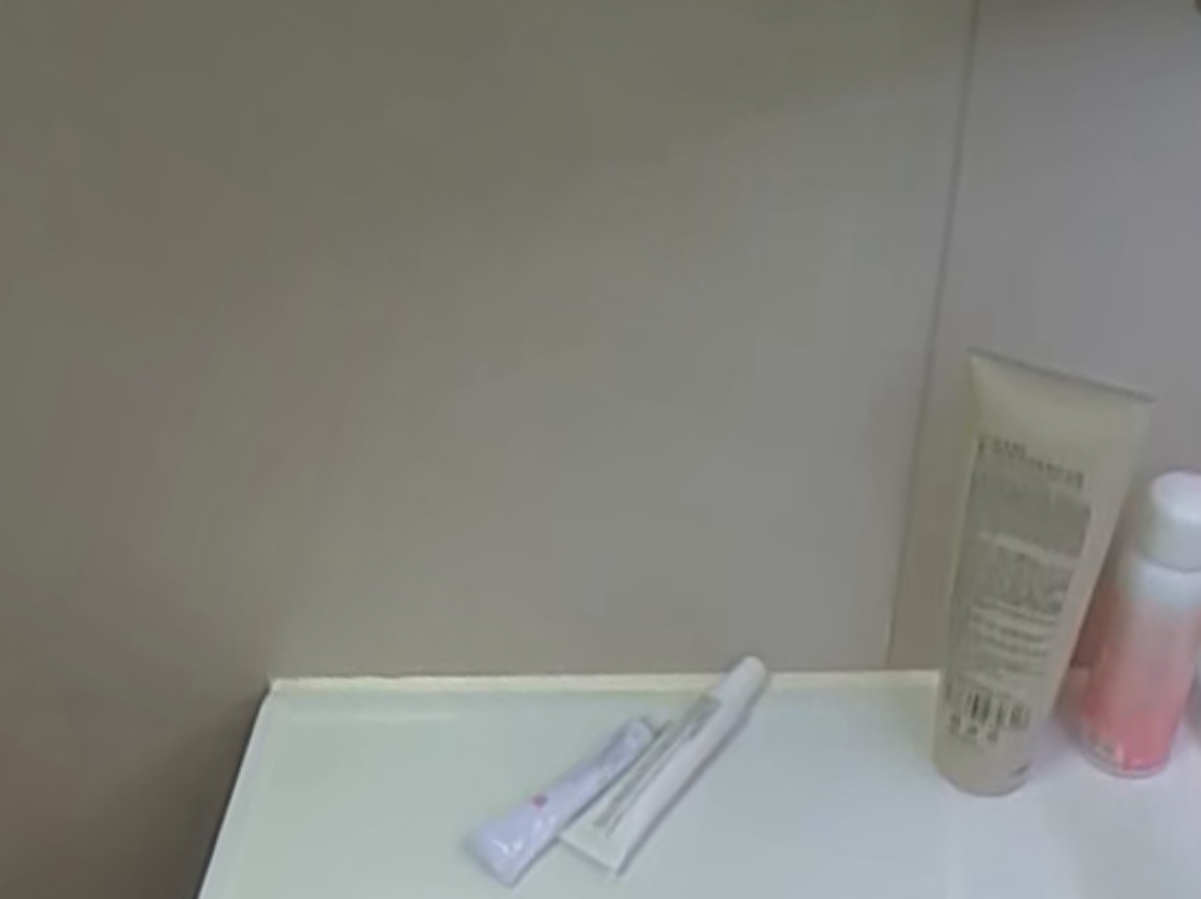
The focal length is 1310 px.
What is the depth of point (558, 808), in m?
0.61
